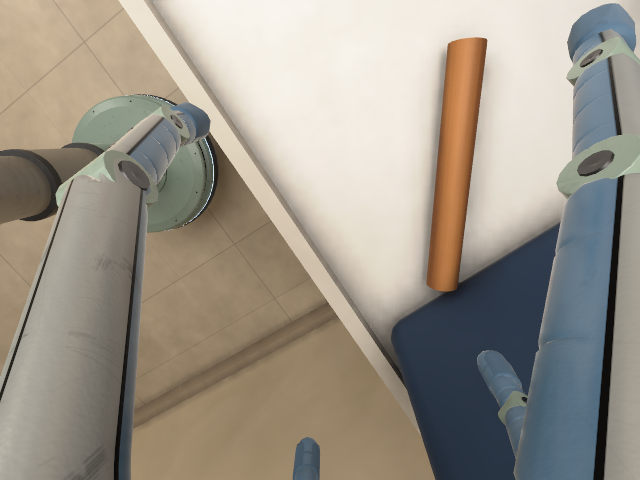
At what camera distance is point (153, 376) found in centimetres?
160.1

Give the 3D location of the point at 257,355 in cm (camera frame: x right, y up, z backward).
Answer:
(-27.6, -51.0, -144.6)

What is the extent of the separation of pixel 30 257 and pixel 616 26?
190.1cm

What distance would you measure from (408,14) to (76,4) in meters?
1.375

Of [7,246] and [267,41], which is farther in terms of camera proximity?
[7,246]

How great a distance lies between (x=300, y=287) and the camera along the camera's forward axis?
144.3cm

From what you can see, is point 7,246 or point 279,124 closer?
point 279,124

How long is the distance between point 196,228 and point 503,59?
4.134 feet

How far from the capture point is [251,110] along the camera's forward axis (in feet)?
1.184

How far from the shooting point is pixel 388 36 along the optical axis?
1.106 ft

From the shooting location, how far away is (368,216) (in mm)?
393

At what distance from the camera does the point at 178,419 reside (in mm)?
1402

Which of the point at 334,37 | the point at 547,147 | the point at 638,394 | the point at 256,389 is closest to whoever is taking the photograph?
the point at 638,394

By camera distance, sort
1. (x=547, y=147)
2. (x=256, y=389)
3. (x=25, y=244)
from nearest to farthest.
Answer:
(x=547, y=147) < (x=256, y=389) < (x=25, y=244)

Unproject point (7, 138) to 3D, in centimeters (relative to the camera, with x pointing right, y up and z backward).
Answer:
(-122.3, 39.7, -128.1)

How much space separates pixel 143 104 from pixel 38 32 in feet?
2.000

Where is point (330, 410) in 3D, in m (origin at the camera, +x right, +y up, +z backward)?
(0.030, -0.486, -0.932)

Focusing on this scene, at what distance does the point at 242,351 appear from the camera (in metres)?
1.528

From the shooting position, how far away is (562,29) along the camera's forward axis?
33.2 centimetres

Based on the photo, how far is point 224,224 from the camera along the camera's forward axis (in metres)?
1.365

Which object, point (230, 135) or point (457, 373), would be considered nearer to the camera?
point (457, 373)

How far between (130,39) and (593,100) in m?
1.490

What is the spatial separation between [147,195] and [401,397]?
448mm
